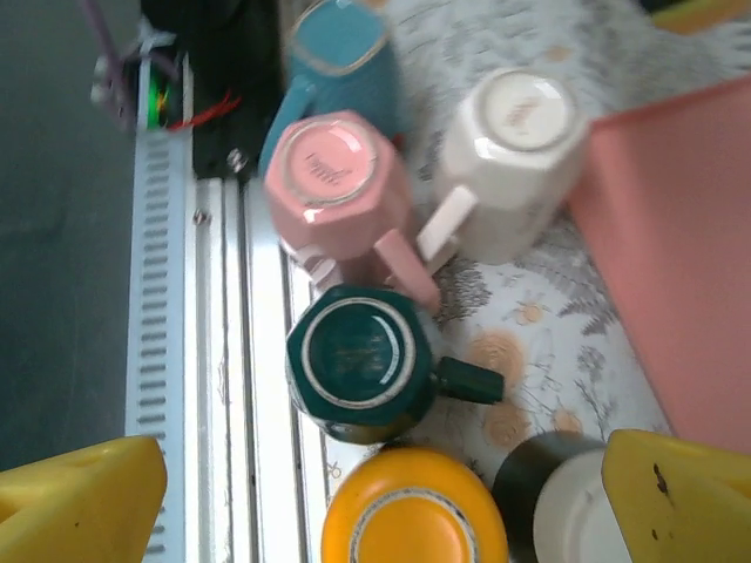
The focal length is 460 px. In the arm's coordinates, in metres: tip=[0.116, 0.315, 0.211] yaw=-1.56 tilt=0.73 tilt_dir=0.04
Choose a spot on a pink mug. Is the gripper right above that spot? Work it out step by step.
Pink mug: at (337, 181)
Spot straight below the gripper: (388, 437)
Gap right in the picture ≈ -0.021 m
Gap up in the picture ≈ 0.113 m
Picture right, in the arm's axes = (cos(yaw), sin(yaw)) = (cos(-1.56), sin(-1.56)) = (0.011, -1.000)
Picture up, in the arm's axes = (-sin(yaw), cos(yaw)) = (1.000, 0.011)
Move = gap right × picture right + gap up × picture up = -0.021 × (0.011, -1.000) + 0.113 × (1.000, 0.011) = (0.113, 0.022) m
New position = tip + move = (0.116, 0.315) + (0.113, 0.022) = (0.229, 0.337) m
Distance to move = √(0.113² + 0.022²) = 0.115 m
Lined up (within 0.02 m)? 0.115 ≥ 0.02, so no
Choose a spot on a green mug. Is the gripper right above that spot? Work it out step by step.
Green mug: at (369, 368)
Spot straight below the gripper: (388, 437)
Gap right in the picture ≈ -0.007 m
Gap up in the picture ≈ 0.027 m
Picture right, in the arm's axes = (cos(yaw), sin(yaw)) = (cos(-1.56), sin(-1.56)) = (0.011, -1.000)
Picture up, in the arm's axes = (-sin(yaw), cos(yaw)) = (1.000, 0.011)
Move = gap right × picture right + gap up × picture up = -0.007 × (0.011, -1.000) + 0.027 × (1.000, 0.011) = (0.027, 0.007) m
New position = tip + move = (0.116, 0.315) + (0.027, 0.007) = (0.143, 0.322) m
Distance to move = √(0.027² + 0.007²) = 0.028 m
Lined up (within 0.02 m)? 0.028 ≥ 0.02, so no
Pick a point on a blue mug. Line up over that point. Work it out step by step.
Blue mug: at (343, 58)
Spot straight below the gripper: (388, 437)
Gap right in the picture ≈ -0.020 m
Gap up in the picture ≈ 0.191 m
Picture right, in the arm's axes = (cos(yaw), sin(yaw)) = (cos(-1.56), sin(-1.56)) = (0.011, -1.000)
Picture up, in the arm's axes = (-sin(yaw), cos(yaw)) = (1.000, 0.011)
Move = gap right × picture right + gap up × picture up = -0.020 × (0.011, -1.000) + 0.191 × (1.000, 0.011) = (0.191, 0.022) m
New position = tip + move = (0.116, 0.315) + (0.191, 0.022) = (0.307, 0.337) m
Distance to move = √(0.191² + 0.022²) = 0.192 m
Already lined up (within 0.02 m)? 0.192 ≥ 0.02, so no
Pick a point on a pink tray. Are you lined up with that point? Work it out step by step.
Pink tray: at (661, 204)
Spot straight below the gripper: (388, 437)
Gap right in the picture ≈ 0.193 m
Gap up in the picture ≈ 0.147 m
Picture right, in the arm's axes = (cos(yaw), sin(yaw)) = (cos(-1.56), sin(-1.56)) = (0.011, -1.000)
Picture up, in the arm's axes = (-sin(yaw), cos(yaw)) = (1.000, 0.011)
Move = gap right × picture right + gap up × picture up = 0.193 × (0.011, -1.000) + 0.147 × (1.000, 0.011) = (0.149, -0.191) m
New position = tip + move = (0.116, 0.315) + (0.149, -0.191) = (0.265, 0.124) m
Distance to move = √(0.149² + (-0.191)²) = 0.242 m
Lined up (within 0.02 m)? 0.242 ≥ 0.02, so no
